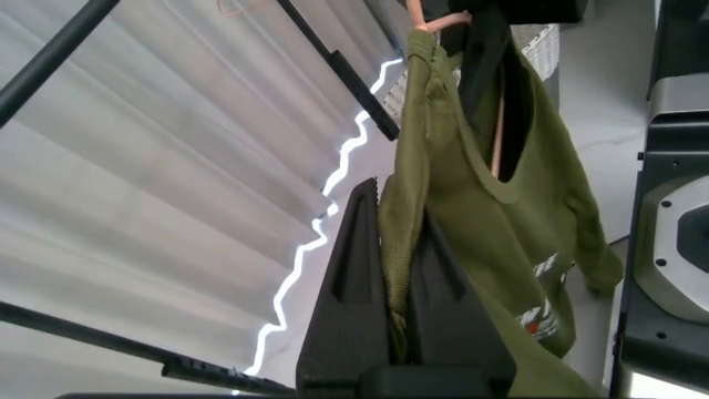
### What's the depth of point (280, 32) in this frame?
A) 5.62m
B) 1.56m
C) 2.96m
B

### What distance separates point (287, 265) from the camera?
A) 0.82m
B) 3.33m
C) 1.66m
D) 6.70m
C

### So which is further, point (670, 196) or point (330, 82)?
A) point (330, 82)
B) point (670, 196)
A

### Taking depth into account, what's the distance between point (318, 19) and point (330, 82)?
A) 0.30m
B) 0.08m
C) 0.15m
A

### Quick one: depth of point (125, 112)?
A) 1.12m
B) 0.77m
A

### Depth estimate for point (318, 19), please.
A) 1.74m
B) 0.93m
A

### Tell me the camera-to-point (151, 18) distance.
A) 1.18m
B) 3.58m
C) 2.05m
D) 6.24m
A

